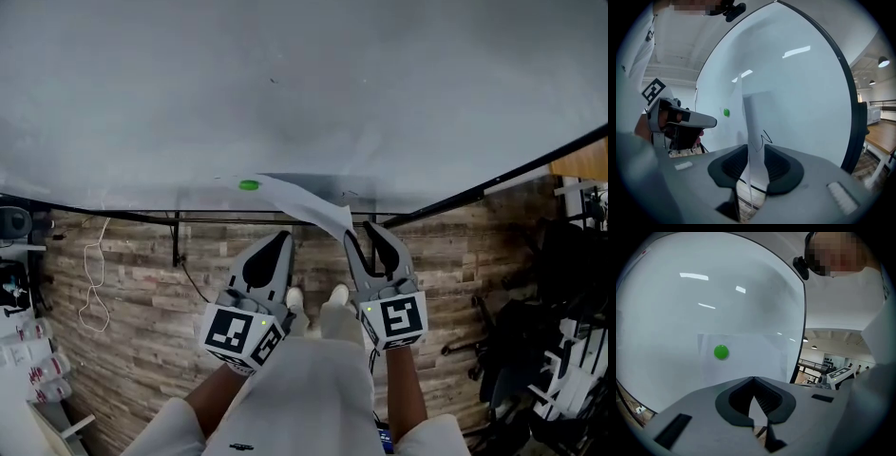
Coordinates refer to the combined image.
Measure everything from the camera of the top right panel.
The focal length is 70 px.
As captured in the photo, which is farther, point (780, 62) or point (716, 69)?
point (716, 69)

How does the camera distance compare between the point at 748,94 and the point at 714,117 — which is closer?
the point at 748,94

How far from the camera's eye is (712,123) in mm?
124

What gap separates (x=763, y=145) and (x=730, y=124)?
5.55 inches

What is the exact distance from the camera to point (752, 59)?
16.4 centimetres

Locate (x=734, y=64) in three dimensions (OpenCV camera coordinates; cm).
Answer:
(-7.9, -17.3, 20.7)

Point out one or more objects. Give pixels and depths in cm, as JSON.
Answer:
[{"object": "sheet", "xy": [740, 107], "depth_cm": 20.0}, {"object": "magnet", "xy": [726, 112], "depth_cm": 22.8}]

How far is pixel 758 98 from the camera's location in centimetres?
16.2

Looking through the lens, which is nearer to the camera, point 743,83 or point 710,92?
point 743,83

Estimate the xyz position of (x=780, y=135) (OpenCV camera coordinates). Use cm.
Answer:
(5.4, 5.3, 13.8)

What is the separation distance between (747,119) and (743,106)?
0.133 feet

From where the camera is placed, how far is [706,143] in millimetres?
465

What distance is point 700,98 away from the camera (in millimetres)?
493

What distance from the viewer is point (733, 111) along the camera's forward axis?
0.724 feet

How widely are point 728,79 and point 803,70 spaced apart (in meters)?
0.243

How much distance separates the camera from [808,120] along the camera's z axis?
0.106 metres

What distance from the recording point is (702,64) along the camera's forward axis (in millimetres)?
2110

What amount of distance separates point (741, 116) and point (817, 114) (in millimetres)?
188
